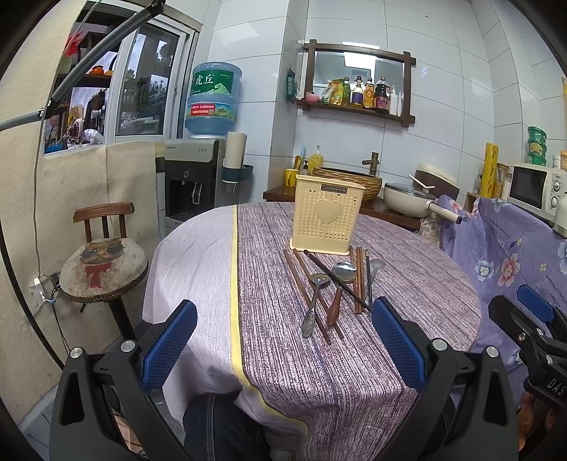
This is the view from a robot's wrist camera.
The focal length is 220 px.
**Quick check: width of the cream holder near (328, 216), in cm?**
Roughly 13.2cm.

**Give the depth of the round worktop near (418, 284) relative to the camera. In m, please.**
The camera is 0.372m from the round worktop near (418, 284).

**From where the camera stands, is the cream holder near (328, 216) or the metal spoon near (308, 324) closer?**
It's the metal spoon.

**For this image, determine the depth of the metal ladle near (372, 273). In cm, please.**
Its depth is about 39.8cm.

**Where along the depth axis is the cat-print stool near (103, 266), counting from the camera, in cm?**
Somewhere near 45.9cm.

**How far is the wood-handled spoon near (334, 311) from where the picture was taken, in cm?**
Estimated at 27.9cm.

